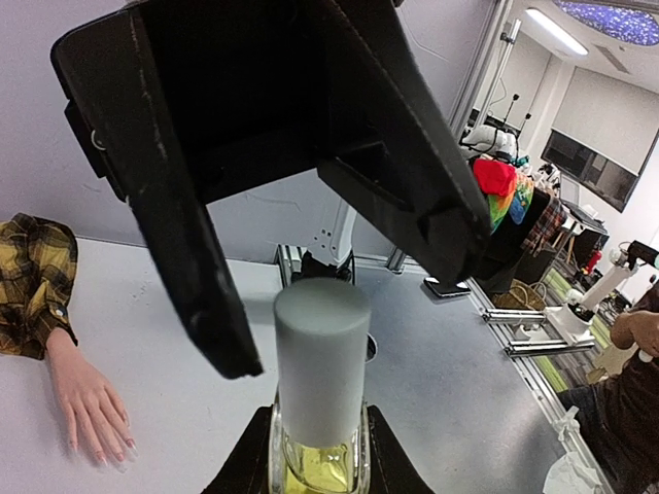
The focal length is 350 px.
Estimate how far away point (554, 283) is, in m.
3.144
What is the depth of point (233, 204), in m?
0.736
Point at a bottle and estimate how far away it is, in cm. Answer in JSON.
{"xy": [319, 427], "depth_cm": 6.2}
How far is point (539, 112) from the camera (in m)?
4.498
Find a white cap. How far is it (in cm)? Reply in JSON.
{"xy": [321, 313], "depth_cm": 5.6}
